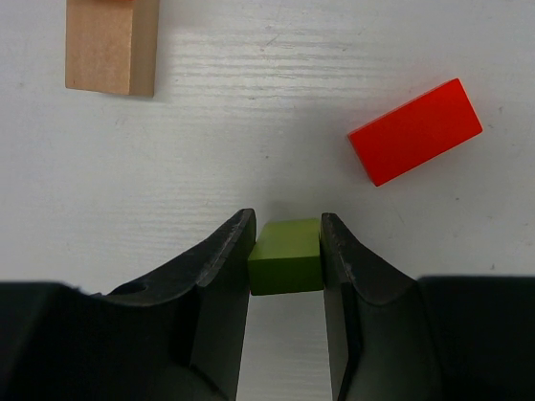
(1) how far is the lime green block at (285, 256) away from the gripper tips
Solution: 2.6 centimetres
